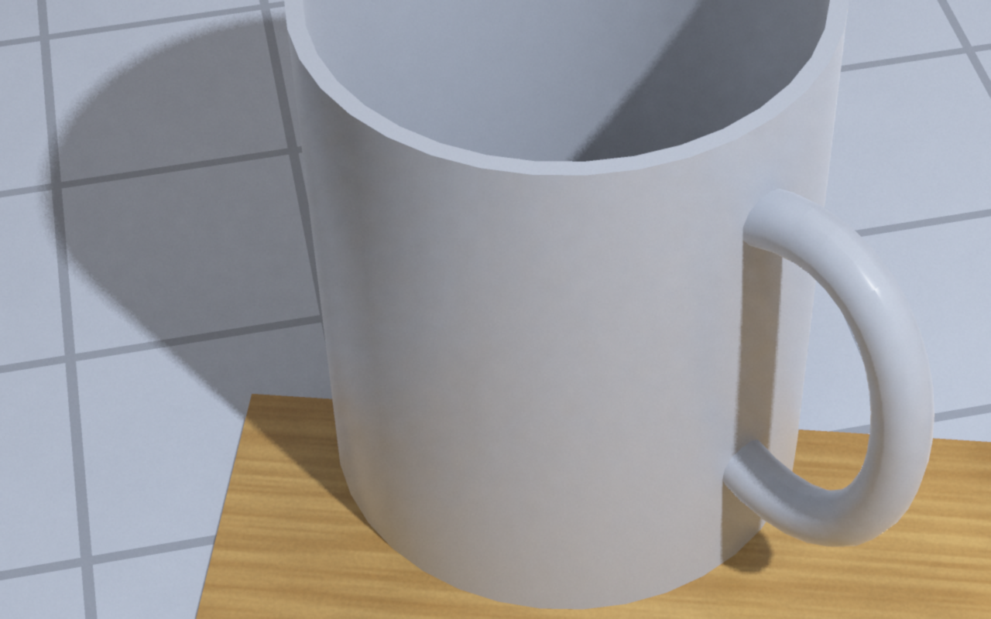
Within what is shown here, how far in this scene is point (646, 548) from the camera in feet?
1.28

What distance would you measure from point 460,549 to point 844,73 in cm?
17.2

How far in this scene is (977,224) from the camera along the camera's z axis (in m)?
0.47

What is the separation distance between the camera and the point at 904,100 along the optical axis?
0.50m

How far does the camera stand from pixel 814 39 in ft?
1.21

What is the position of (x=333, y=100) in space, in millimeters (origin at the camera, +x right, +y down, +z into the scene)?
(-25, -32, 334)

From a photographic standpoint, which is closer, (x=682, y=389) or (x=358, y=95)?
(x=682, y=389)

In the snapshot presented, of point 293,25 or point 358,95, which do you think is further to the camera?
point 358,95

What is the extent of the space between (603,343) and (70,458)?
13.3 cm

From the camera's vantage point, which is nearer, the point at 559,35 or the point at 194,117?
the point at 559,35

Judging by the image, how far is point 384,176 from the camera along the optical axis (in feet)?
1.10

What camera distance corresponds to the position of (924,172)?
480 millimetres

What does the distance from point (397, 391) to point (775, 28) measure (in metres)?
0.09

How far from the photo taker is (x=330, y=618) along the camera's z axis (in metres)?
0.40

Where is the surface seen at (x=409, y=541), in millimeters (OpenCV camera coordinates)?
(-16, 43, 404)

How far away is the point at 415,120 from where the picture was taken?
416mm

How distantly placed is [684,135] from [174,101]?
0.453 feet
